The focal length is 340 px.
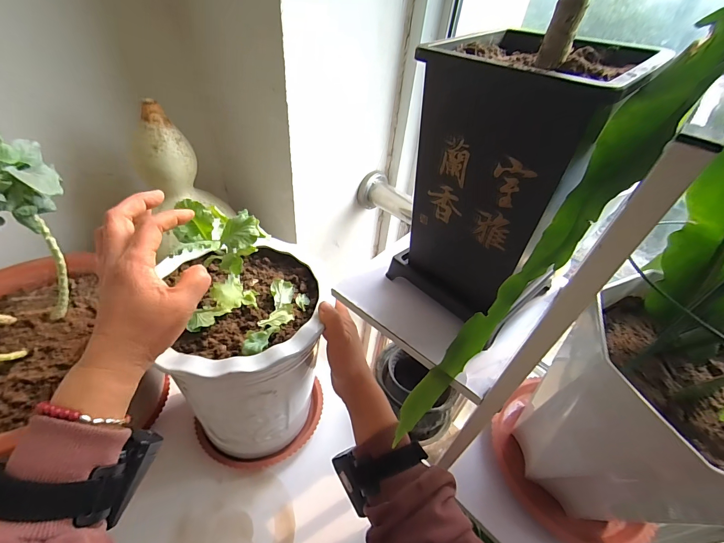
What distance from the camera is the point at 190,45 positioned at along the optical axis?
56.3 cm

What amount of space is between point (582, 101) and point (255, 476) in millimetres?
611

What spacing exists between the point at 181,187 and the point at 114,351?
1.124 feet

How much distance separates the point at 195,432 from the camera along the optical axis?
0.56 m

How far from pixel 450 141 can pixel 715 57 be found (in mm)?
148

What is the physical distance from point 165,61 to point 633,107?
661 millimetres

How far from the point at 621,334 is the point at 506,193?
0.23m

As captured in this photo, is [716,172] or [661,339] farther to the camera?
[661,339]

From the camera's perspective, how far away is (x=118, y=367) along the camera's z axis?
250mm

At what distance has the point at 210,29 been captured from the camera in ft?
1.76

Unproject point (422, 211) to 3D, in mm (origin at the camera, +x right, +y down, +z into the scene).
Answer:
(59, -58, 329)

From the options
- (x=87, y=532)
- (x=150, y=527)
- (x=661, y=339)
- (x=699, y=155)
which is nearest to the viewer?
(x=699, y=155)

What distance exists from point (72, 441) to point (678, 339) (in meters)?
0.51

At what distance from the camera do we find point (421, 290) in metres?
0.37

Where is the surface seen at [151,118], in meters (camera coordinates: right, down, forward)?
(-0.290, -0.211, 0.468)

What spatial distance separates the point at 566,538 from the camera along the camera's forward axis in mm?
400

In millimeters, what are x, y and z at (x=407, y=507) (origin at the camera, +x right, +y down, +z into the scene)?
(44, 230, 331)

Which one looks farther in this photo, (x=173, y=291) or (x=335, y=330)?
(x=335, y=330)

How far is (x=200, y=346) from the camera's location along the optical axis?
0.38m

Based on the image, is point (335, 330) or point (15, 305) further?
point (15, 305)

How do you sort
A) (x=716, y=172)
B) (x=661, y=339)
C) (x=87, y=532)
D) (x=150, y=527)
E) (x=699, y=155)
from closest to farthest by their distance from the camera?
(x=699, y=155), (x=87, y=532), (x=716, y=172), (x=661, y=339), (x=150, y=527)

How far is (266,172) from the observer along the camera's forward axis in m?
0.60

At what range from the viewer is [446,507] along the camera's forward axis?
0.34 meters
